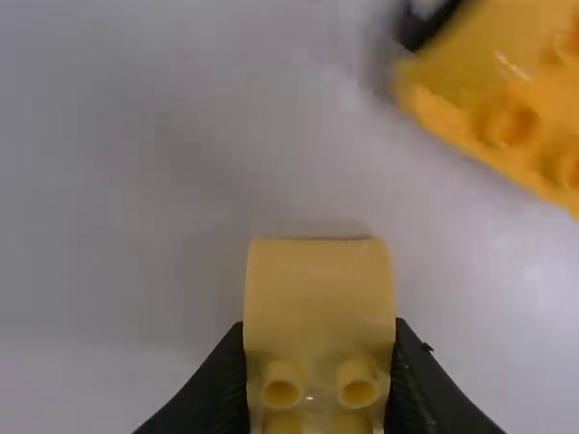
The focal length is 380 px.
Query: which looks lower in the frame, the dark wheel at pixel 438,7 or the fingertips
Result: the fingertips
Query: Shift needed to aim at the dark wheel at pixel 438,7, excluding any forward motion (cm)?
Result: right 2.0; up 7.5
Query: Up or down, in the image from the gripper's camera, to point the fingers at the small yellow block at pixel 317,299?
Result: up
